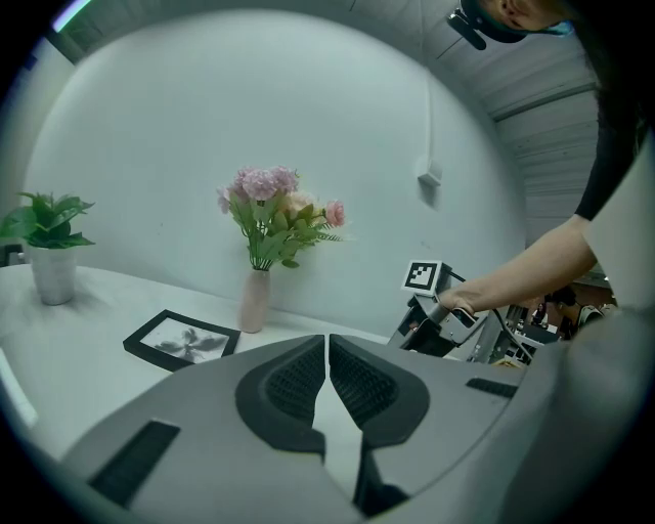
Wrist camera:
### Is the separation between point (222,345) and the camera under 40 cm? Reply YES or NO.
YES

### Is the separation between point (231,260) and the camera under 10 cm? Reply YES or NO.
NO

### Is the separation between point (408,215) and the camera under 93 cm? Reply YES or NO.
YES

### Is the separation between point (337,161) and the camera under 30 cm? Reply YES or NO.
NO

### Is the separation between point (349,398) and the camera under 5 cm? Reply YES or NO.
NO

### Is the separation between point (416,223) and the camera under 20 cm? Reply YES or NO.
NO

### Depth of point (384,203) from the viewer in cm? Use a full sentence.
The estimated depth of point (384,203) from the camera is 47.1 cm.

